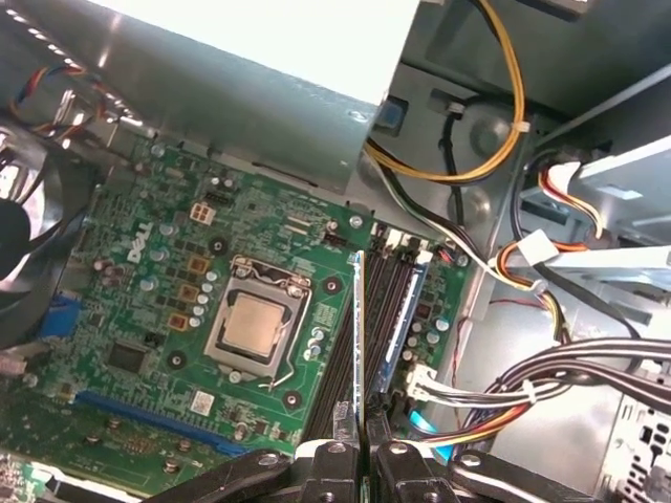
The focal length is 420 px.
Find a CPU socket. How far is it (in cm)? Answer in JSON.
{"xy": [264, 304], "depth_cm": 25.5}
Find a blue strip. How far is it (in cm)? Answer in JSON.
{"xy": [222, 445], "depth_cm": 24.6}
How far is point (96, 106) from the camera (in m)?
0.212
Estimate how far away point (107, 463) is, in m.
0.195
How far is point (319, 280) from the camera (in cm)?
26.4
